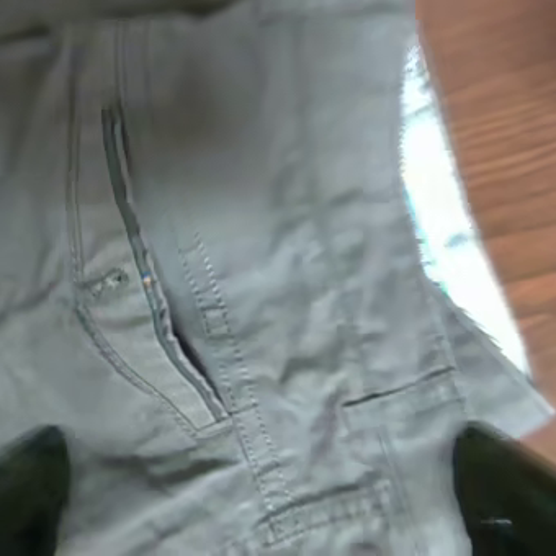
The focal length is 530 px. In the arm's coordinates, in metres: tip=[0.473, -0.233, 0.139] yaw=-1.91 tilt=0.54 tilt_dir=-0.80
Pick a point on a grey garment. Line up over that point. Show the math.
Grey garment: pixel (74, 234)
Going straight down, the gripper lands at: (176, 346)
Offset right in the picture ≈ -0.042 m
Offset up in the picture ≈ 0.048 m
Picture right, in the arm's axes = (cos(yaw), sin(yaw)) = (cos(-1.91), sin(-1.91)) = (-0.333, -0.943)
Picture up, in the arm's axes = (-sin(yaw), cos(yaw)) = (0.943, -0.333)
Move = offset right * picture right + offset up * picture up = -0.042 * (-0.333, -0.943) + 0.048 * (0.943, -0.333) = (0.059, 0.024) m
New position = tip + move = (0.473, -0.233) + (0.059, 0.024) = (0.532, -0.209) m
Length of the move = sqrt(0.059^2 + 0.024^2) = 0.064 m
Lined up already (within 0.02 m)? 0.064 >= 0.02, so no
